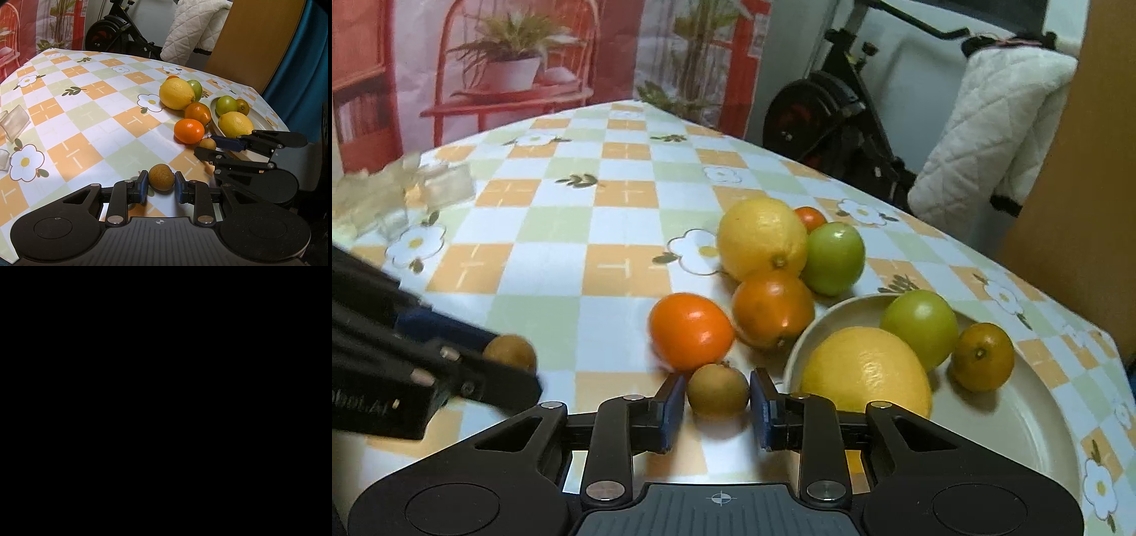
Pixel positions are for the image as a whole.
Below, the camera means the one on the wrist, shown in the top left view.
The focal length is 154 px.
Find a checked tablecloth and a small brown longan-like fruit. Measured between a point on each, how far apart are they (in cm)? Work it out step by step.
Checked tablecloth: pixel (82, 114), depth ≈ 21.0 cm
Small brown longan-like fruit: pixel (161, 180), depth ≈ 14.3 cm
Gap across the image ≈ 14.2 cm
Depth gap = 21.0 - 14.3 = 6.7 cm
Straight-line distance = sqrt(gap across the image^2 + depth gap^2) = sqrt(14.2^2 + 6.7^2) = 15.7 cm
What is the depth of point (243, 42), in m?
0.50
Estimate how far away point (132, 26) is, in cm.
90.1
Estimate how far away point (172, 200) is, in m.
0.16
